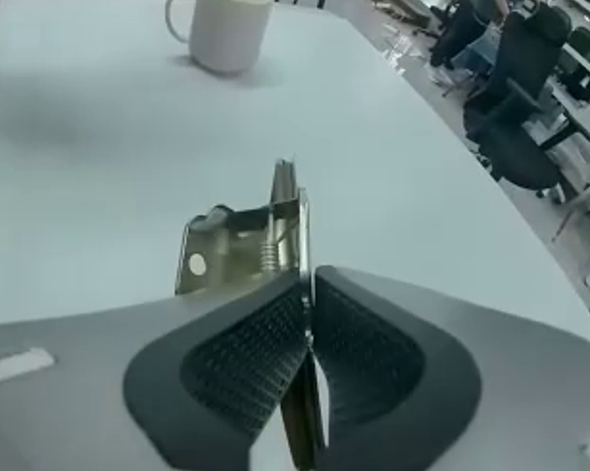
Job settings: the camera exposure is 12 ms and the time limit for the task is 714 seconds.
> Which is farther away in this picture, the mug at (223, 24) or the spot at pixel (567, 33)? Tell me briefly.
The spot at pixel (567, 33) is the more distant one.
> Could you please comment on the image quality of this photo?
The image is somewhat soft and low in resolution, with a cool, slightly greenish tint.
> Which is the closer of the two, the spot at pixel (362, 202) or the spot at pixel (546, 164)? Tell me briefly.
Closer: the spot at pixel (362, 202)
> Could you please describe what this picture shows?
A gripper with dark, textured finger pads holds a metal object with a spring over a white table, with a light-coloured mug further back and office chairs in the background.
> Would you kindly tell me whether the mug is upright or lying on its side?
Upright
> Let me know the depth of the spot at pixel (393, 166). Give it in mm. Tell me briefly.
The depth is 319 millimeters.
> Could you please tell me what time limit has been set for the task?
The time limit for the task is 714 seconds.
